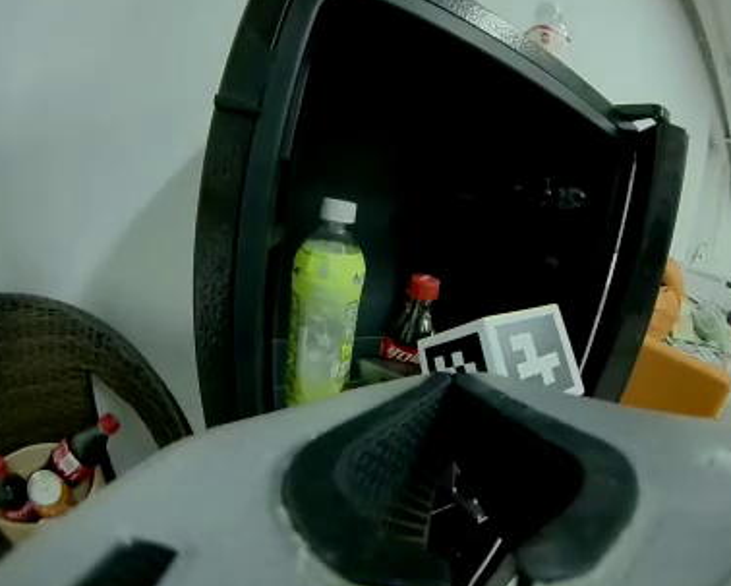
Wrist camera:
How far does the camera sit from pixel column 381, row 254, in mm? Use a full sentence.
Pixel column 381, row 254 lies at roughly 531 mm from the camera.

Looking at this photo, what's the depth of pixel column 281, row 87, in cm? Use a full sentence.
Pixel column 281, row 87 sits 12.5 cm from the camera.

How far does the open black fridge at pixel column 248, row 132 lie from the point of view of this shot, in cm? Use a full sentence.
From where the picture was taken, the open black fridge at pixel column 248, row 132 is about 12.9 cm away.

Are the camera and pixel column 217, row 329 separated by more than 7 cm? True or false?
true

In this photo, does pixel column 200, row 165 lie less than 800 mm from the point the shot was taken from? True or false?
true

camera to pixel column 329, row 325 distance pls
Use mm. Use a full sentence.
Along the camera's viewing axis, pixel column 329, row 325 is 275 mm out.

